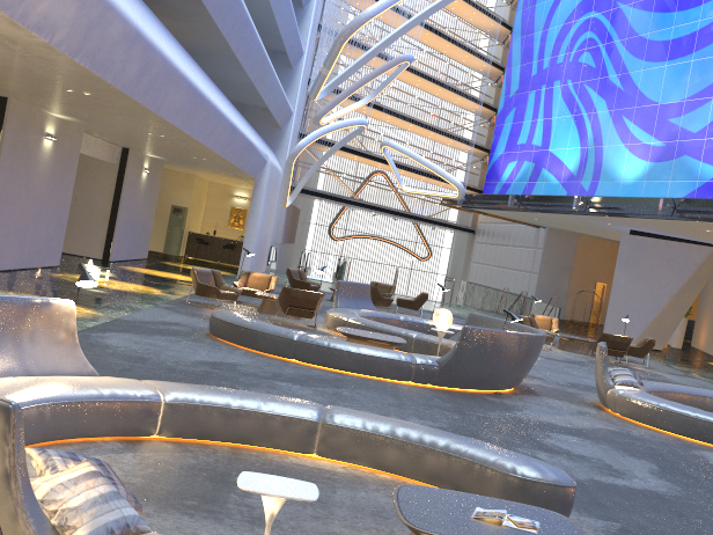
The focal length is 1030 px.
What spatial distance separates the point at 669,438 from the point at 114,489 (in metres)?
11.2

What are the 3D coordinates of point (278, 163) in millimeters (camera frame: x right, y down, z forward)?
(-3211, -4258, 41975)

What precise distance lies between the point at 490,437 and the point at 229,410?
404cm

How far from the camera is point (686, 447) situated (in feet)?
44.9

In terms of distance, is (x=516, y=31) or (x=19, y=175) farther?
(x=516, y=31)

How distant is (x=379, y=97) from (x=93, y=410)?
4655 centimetres

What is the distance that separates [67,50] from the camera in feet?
39.4

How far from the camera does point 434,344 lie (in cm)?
1871

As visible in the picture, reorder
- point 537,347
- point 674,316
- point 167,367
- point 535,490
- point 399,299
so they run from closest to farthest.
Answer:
point 535,490, point 167,367, point 537,347, point 399,299, point 674,316

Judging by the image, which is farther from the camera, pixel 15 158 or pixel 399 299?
pixel 399 299

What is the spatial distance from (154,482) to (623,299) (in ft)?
105

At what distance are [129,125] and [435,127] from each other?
125 ft

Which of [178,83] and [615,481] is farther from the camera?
[178,83]

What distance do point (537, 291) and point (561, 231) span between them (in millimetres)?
3156

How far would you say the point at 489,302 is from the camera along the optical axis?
58020mm

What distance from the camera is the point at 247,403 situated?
341 inches

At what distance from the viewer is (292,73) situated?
4281 cm

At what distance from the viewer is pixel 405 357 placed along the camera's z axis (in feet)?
48.6

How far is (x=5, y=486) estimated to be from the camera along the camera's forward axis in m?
4.19

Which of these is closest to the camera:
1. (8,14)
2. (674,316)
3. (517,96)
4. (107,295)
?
(8,14)

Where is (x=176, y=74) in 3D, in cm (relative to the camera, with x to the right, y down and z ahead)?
(-304, -325, 1717)

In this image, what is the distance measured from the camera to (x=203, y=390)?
8.66 meters

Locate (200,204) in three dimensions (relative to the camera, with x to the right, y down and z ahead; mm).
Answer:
(-6990, -2835, 45853)
